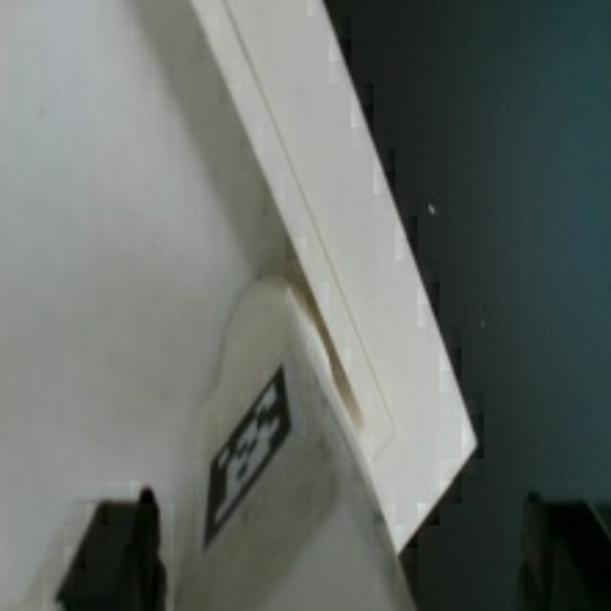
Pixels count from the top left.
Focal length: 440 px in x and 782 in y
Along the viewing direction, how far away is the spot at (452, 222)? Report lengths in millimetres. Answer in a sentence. The distance between the lens and the spot at (452, 222) is 157 mm.
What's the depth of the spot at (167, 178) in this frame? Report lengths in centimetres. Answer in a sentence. Seen from the camera, the spot at (167, 178) lies at a depth of 13.6 cm.
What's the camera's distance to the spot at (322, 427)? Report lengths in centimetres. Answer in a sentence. From the lens, the spot at (322, 427) is about 7.2 cm away.
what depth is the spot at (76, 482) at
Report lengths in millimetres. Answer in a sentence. The camera is separated from the spot at (76, 482) by 145 mm.
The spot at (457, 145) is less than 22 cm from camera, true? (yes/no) yes
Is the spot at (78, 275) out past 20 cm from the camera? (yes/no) no
